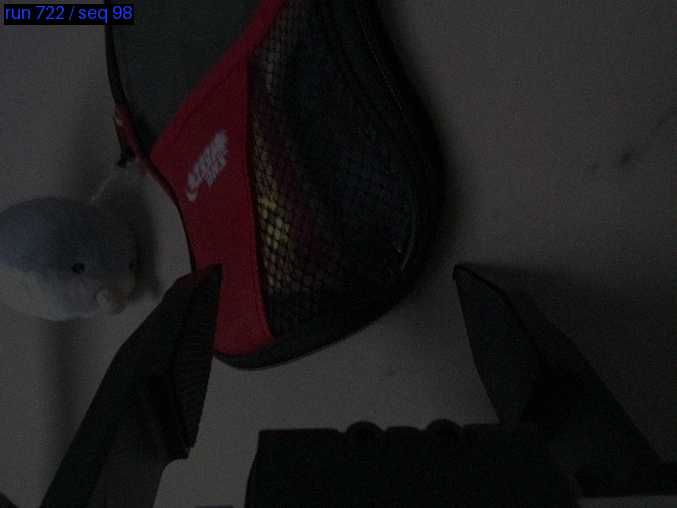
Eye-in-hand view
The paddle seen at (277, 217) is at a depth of 0.171 m.
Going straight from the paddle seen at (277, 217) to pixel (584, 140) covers 0.110 m.
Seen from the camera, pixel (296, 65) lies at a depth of 0.157 m.
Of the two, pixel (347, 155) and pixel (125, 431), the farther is pixel (347, 155).
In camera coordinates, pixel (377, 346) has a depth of 0.164 m.
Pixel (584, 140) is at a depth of 0.118 m.
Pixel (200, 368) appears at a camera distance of 0.098 m.
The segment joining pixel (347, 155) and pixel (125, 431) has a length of 0.110 m.
